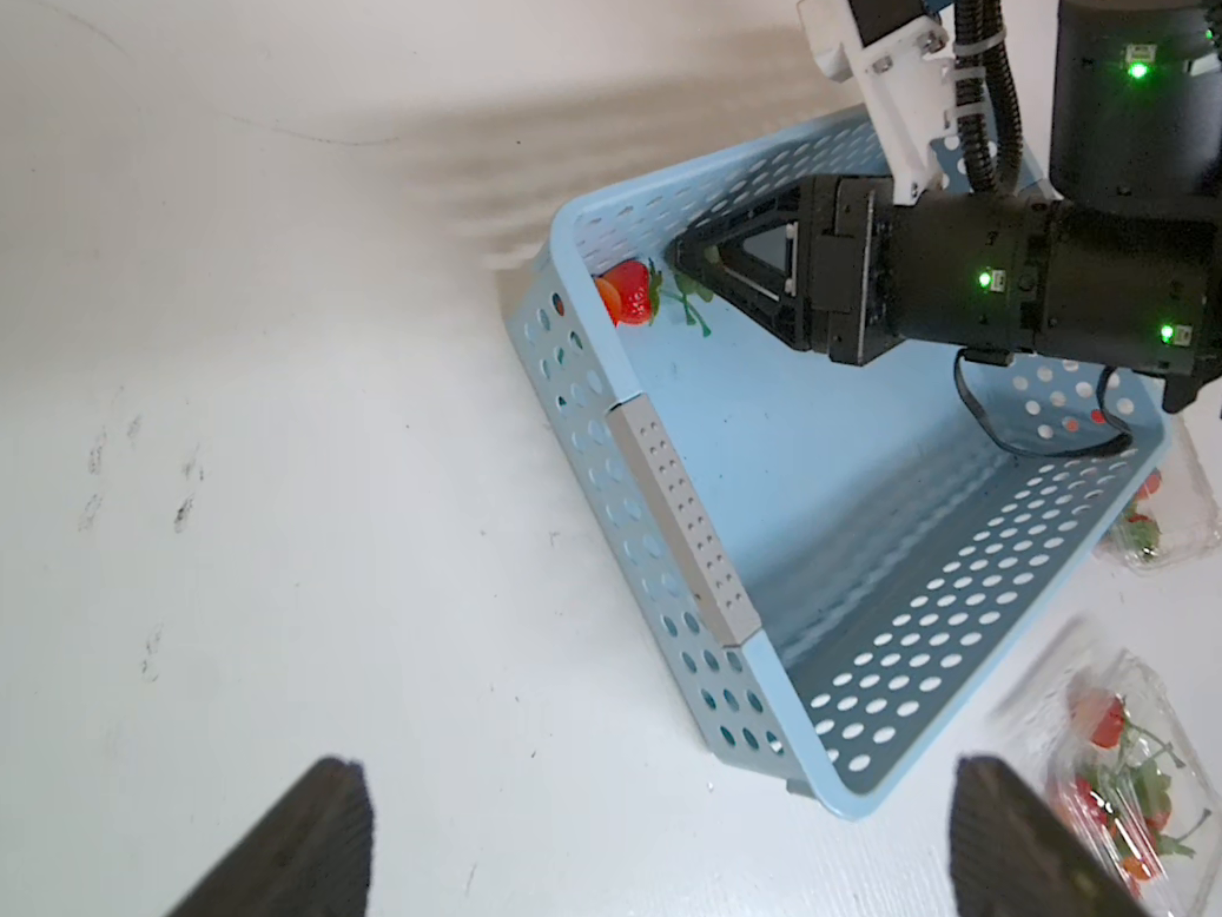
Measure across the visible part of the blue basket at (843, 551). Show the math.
Physical size ~ 23.2 cm
Edge pixels: (557, 216), (1013, 643)
Apparent size = sqrt((1013 - 557)**2 + (643 - 216)**2) = 625 px
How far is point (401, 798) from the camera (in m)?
0.26
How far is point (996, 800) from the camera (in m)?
0.08
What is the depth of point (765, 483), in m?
0.37
